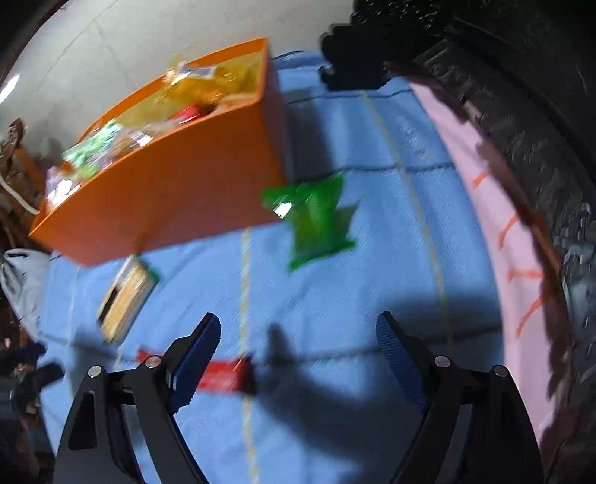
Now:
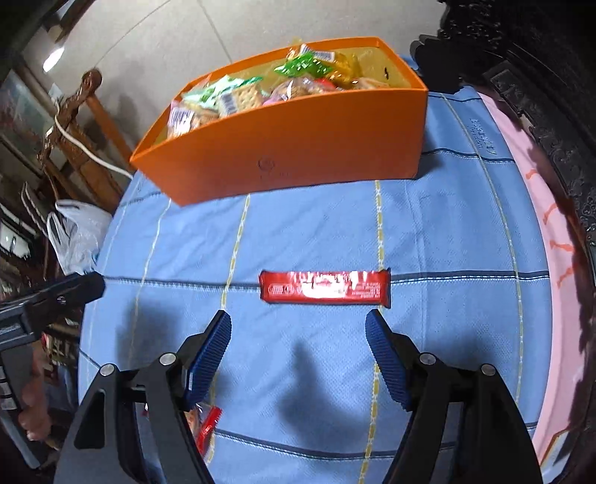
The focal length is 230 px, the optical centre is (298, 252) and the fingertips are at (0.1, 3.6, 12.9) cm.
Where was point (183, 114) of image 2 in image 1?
[57, 183]
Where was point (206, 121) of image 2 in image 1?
[82, 182]
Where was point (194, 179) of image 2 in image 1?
[89, 242]
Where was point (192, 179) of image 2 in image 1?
[87, 242]
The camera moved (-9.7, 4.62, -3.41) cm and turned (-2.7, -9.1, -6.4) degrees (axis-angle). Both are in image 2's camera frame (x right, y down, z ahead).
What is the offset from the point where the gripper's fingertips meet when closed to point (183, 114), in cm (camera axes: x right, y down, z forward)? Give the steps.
Same point in image 1: (57, 183)
Lens distortion: too large to triangulate
Depth ≈ 20.4 cm
Right of the camera ≈ -13.1 cm
Down from the camera ≈ -15.8 cm
From the fingertips = (right, down, depth) - fingertips = (-13.1, -15.8, 20.4) - (0.1, 3.6, 12.9) = (-13.2, -19.4, 7.5) cm
Between the fingers? no
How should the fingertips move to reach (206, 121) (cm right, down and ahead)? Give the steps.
Same point in image 1: (82, 182)
Lens distortion: too large to triangulate
Depth ≈ 21.0 cm
Right of the camera ≈ -10.2 cm
Down from the camera ≈ -14.6 cm
From the fingertips = (right, down, depth) - fingertips = (-10.2, -14.6, 21.0) - (0.1, 3.6, 12.9) = (-10.3, -18.2, 8.1) cm
Between the fingers? no
